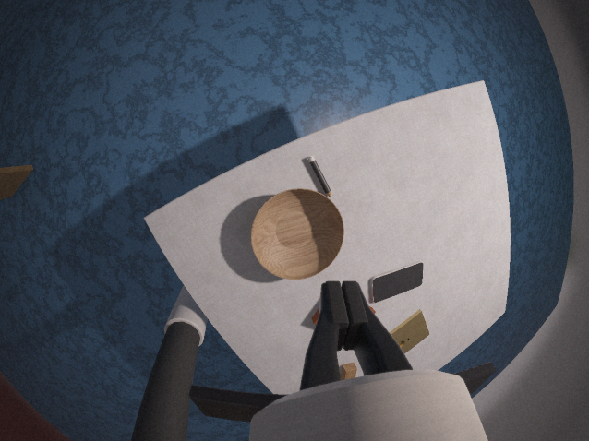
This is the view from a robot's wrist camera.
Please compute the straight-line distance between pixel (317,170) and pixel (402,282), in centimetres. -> ~34 centimetres.
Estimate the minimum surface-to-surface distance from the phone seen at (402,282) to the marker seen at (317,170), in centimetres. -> ~21 centimetres.
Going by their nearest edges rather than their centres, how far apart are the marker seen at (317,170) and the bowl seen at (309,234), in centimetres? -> ~2 centimetres.
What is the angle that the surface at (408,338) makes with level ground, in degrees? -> ~2°.
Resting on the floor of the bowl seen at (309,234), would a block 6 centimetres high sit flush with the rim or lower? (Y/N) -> N.
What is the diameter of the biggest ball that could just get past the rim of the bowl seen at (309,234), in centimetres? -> ~16 centimetres.
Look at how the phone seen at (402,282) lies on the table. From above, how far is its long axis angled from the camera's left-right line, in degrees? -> ~10°.
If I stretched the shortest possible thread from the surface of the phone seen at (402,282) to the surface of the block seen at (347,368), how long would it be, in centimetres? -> ~20 centimetres.
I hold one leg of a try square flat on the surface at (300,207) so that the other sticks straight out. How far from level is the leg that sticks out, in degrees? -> ~66°.
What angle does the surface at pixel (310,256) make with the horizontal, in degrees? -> ~30°.
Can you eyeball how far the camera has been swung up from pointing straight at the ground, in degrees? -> ~17°.
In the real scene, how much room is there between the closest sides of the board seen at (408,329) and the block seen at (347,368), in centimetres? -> ~11 centimetres.
